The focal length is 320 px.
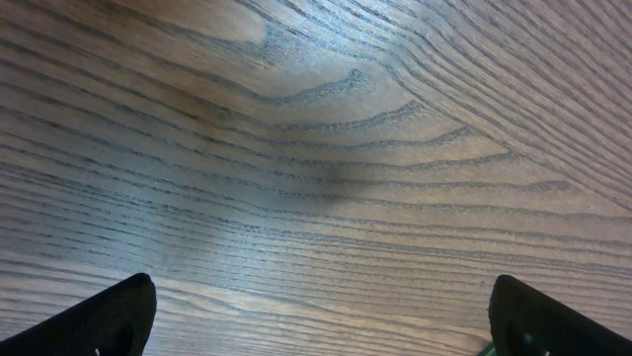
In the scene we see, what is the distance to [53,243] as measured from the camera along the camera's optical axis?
0.131 m

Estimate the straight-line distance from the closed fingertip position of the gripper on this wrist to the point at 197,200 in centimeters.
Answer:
7.0

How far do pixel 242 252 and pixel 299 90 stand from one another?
0.268 feet

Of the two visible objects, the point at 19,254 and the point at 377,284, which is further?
the point at 377,284

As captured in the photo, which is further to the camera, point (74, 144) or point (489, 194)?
point (489, 194)

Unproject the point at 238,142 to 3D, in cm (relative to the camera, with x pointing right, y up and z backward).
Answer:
(-3.2, 1.4, -12.9)

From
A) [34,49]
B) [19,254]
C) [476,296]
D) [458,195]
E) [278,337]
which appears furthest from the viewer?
[476,296]

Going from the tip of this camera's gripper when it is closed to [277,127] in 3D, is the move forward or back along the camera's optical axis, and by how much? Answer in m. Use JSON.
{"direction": "forward", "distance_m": 0.035}

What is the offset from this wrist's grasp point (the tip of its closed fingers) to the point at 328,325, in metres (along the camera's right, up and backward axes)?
(0.008, -0.056, -0.099)

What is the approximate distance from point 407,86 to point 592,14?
0.285 feet

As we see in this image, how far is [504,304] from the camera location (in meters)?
0.087

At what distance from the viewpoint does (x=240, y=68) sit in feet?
0.382

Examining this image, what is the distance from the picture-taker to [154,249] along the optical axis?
143 millimetres

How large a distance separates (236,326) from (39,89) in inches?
5.56

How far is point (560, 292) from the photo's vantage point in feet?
0.775

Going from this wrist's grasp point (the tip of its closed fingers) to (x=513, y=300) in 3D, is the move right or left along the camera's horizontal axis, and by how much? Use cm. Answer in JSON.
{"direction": "right", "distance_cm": 5.2}

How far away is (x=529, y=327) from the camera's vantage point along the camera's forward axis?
0.076 meters

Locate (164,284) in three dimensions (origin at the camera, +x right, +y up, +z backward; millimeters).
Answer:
(-74, -51, -153)

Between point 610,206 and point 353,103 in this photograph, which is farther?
point 610,206

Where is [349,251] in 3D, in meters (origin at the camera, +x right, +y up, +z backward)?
(0.017, -0.039, -0.170)

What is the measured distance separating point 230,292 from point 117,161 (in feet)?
0.276

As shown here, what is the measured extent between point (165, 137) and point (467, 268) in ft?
0.604

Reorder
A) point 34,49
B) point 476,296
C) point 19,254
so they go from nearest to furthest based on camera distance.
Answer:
point 34,49, point 19,254, point 476,296

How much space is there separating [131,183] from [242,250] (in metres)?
0.057

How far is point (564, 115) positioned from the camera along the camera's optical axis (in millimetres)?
159

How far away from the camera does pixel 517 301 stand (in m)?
0.081

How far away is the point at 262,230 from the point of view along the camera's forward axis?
0.497 ft
